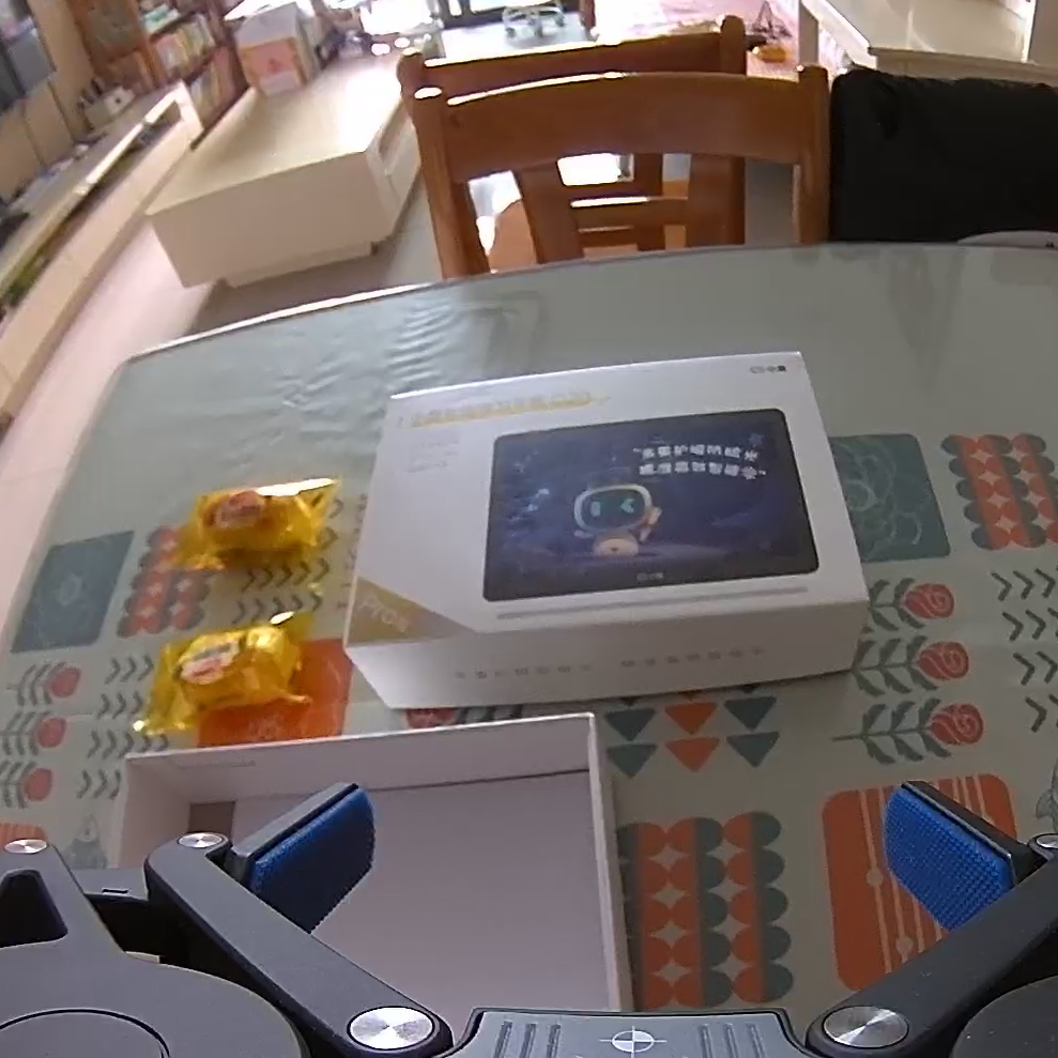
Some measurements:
I'm curious how wide the white box at (531, 560) is.
[A] 0.25 meters
[B] 1.11 meters
[C] 0.52 meters
[D] 2.37 meters
Answer: A
